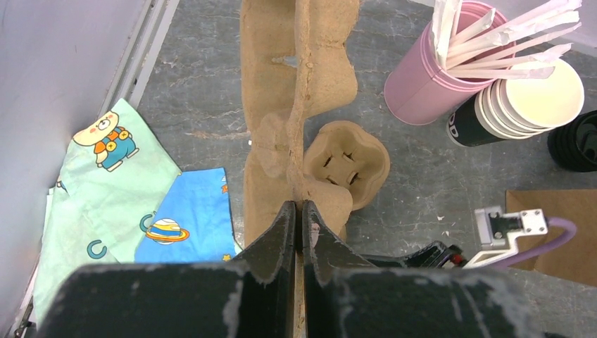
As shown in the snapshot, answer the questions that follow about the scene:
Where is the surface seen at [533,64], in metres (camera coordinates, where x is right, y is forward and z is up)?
(0.236, 0.308, 0.108)

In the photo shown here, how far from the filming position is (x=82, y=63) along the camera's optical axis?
44.3 centimetres

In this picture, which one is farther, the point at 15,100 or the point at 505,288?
the point at 15,100

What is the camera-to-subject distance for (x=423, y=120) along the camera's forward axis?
471 mm

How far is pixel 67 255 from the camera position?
42.6 cm

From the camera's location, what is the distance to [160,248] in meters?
0.425

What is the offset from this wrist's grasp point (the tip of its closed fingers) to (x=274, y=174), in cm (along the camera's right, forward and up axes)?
(-1.4, 1.9, 1.6)

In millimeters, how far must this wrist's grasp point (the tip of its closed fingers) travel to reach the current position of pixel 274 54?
81

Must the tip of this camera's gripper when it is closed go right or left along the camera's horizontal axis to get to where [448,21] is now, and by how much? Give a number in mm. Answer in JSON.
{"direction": "right", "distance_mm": 156}

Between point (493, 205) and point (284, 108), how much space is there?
45.1cm

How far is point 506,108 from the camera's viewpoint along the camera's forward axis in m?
0.344

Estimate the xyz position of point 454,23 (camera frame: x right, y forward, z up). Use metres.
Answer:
(0.167, 0.334, 0.162)

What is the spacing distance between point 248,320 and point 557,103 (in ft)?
1.403

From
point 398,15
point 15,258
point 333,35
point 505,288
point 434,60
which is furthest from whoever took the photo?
point 398,15

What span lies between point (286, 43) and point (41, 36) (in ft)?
1.280

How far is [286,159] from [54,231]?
0.451 meters

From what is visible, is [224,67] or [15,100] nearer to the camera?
[15,100]

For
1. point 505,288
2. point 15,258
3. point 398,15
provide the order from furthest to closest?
point 398,15, point 15,258, point 505,288

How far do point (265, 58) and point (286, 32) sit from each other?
0.018m

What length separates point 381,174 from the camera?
1.165 ft

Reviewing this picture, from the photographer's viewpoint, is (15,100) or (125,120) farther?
(125,120)

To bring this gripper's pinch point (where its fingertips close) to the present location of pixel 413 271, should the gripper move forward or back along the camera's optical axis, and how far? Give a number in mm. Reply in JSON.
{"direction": "back", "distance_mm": 116}

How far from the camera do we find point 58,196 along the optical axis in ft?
1.449

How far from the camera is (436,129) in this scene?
1.612ft

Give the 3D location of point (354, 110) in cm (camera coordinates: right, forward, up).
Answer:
(8.2, 48.8, 9.5)

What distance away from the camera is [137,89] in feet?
1.552

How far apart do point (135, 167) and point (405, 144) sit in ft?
1.360
